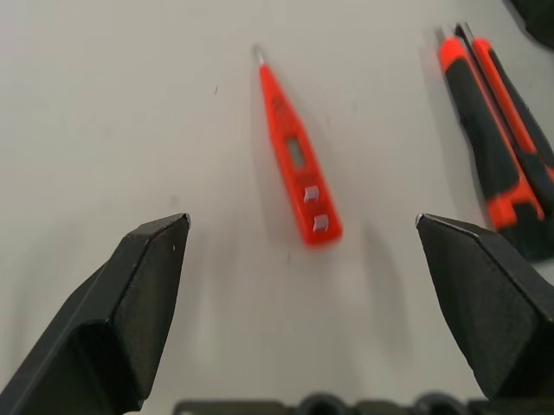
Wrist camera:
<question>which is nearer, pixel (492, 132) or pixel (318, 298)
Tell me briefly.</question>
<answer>Comparing how far pixel (492, 132) and pixel (318, 298) are from the camera, the nearer is pixel (318, 298).</answer>
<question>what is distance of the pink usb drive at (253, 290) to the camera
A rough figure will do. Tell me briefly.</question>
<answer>I don't see the pink usb drive anywhere in the frame.</answer>
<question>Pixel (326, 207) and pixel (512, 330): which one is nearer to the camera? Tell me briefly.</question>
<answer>Pixel (326, 207) and pixel (512, 330) differ in depth, and the closer of them is pixel (512, 330).</answer>
